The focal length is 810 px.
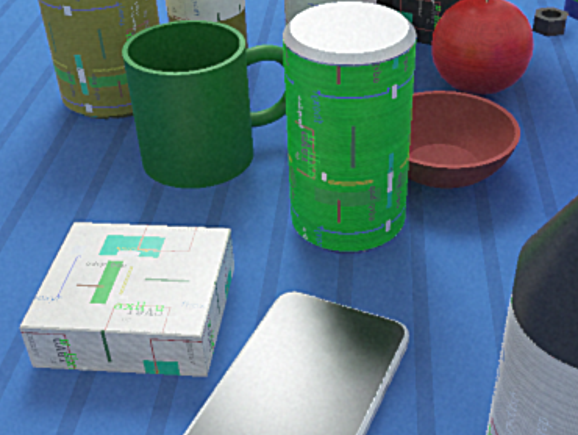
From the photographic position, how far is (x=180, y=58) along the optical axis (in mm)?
526

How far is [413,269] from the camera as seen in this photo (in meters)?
0.437

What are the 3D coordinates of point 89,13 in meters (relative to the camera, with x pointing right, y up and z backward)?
(-0.126, 0.129, -0.520)

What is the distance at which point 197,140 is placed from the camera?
0.483 meters

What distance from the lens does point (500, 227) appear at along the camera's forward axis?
0.462 meters

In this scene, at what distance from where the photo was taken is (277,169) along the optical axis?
517 millimetres

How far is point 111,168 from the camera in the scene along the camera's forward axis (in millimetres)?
526

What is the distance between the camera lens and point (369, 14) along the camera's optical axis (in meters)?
0.407

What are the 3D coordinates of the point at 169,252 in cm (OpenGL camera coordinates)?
(-6.0, -1.8, -41.3)

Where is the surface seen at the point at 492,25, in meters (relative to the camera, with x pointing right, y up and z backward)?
(0.137, 0.128, -0.538)

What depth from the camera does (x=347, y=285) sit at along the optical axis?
1.408ft

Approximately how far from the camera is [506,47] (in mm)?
540
